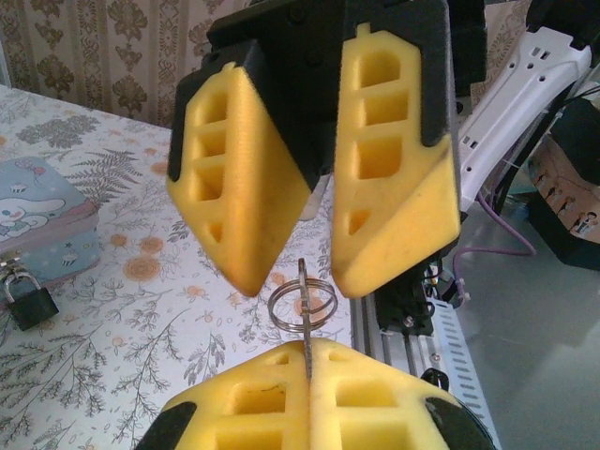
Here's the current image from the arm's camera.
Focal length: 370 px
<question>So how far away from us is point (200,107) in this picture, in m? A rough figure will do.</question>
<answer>Around 0.11 metres</answer>
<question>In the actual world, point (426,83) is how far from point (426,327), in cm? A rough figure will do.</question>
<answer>Around 42 centimetres</answer>
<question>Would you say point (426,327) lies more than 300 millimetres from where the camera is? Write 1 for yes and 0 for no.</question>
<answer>1</answer>
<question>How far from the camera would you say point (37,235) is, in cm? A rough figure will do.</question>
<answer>Around 33 centimetres</answer>
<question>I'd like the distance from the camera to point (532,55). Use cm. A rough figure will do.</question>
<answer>Around 37 centimetres</answer>
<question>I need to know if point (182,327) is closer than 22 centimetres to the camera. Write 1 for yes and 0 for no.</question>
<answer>0</answer>
